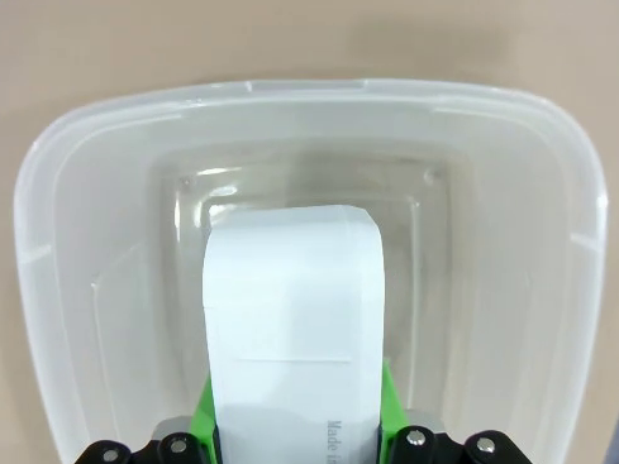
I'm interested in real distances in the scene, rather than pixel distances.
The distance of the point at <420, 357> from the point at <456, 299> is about 42 mm.
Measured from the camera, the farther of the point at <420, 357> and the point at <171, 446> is the point at <420, 357>.
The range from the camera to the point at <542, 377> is 169 mm.
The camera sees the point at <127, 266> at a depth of 217 mm.
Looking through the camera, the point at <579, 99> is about 231 mm away.
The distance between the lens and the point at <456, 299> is 248 mm.
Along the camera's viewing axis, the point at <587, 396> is 270 mm out.
